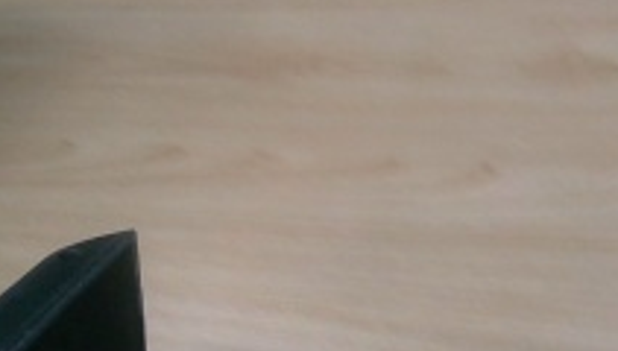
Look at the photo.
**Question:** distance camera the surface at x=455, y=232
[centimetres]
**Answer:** Somewhere near 20.2 cm.

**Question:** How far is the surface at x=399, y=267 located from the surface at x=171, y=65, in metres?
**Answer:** 0.161 m

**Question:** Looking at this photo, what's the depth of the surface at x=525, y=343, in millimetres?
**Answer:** Close to 169 mm.

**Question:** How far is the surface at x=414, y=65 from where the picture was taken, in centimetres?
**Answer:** Maybe 27.3 cm.

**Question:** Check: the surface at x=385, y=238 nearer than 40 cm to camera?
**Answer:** Yes

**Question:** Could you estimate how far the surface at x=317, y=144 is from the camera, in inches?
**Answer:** 9.7 in from the camera.

